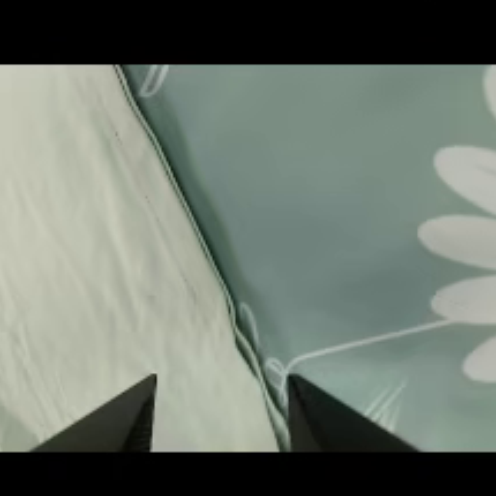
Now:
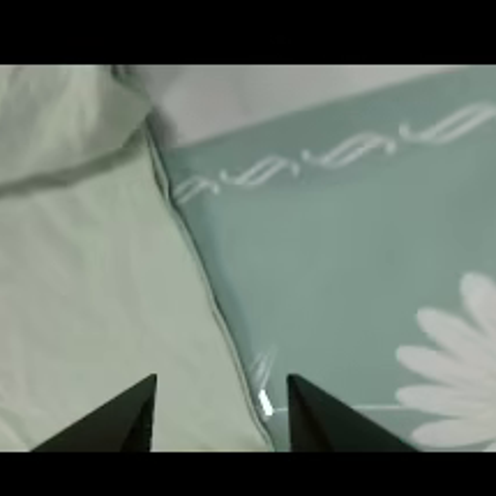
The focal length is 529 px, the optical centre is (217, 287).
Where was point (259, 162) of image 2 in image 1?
out of view
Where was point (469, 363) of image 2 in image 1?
out of view
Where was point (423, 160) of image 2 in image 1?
out of view
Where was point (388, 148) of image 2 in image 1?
out of view
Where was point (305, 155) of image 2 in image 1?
out of view
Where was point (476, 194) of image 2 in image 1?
out of view
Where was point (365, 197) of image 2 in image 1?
out of view
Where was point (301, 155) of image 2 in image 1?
out of view
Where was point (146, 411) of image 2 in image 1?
on the gripper
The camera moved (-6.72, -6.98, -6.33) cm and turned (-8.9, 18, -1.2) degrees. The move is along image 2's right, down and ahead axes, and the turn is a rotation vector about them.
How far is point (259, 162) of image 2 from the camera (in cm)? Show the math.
In image 1: out of view, so can't triangulate
Estimated depth: about 21.7 cm
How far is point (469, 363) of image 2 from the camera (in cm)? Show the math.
In image 1: out of view, so can't triangulate
Estimated depth: about 22.0 cm
